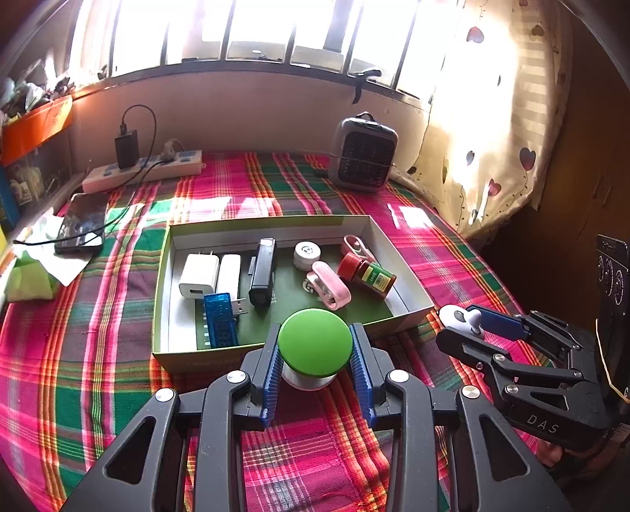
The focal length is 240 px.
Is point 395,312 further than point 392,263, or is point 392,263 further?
point 392,263

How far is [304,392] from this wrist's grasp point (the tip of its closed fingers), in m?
0.072

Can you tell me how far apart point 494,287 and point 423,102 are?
1.761 feet

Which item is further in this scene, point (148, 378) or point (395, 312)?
point (395, 312)

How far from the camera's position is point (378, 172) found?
41.2cm

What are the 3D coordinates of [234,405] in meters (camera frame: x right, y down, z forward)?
(-0.026, 0.046, 0.068)

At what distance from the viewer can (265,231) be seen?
0.266 m

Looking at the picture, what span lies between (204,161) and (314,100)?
0.920 ft

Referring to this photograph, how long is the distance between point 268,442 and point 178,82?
607mm

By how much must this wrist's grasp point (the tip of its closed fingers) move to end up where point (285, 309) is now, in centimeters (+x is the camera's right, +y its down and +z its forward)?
(-2.6, 0.3, 8.9)

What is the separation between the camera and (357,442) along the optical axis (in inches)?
5.70

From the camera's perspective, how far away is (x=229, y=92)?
1.298ft

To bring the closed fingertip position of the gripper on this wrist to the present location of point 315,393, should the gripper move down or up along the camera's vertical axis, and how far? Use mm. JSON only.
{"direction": "down", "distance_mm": 62}

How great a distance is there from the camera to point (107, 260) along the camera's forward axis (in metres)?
0.210

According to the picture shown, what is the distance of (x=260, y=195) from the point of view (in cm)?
36.2

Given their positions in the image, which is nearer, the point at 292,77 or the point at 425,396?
the point at 425,396

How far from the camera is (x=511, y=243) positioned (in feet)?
2.425

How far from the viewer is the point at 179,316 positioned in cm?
18.8

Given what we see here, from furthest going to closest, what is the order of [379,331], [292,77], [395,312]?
[292,77] > [395,312] > [379,331]

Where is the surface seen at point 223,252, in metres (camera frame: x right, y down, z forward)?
(-0.100, -0.017, 0.254)

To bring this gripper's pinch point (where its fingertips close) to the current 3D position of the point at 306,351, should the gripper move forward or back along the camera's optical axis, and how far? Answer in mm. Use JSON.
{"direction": "back", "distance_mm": 33}

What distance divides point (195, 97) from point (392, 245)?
49.4 centimetres

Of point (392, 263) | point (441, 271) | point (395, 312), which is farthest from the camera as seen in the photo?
point (441, 271)

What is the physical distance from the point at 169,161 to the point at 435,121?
2.052 feet

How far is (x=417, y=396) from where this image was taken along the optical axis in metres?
0.066

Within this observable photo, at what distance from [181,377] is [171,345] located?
28 millimetres

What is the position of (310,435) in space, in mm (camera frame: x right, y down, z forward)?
(-3, 120, 145)
